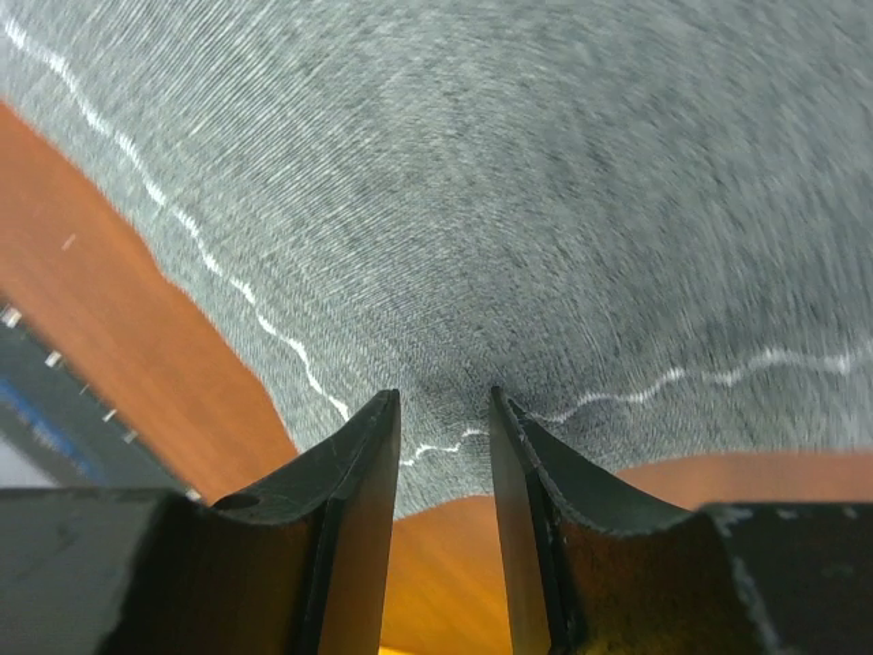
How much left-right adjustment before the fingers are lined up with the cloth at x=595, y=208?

3.2 centimeters right

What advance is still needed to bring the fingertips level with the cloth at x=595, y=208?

1.0 centimeters

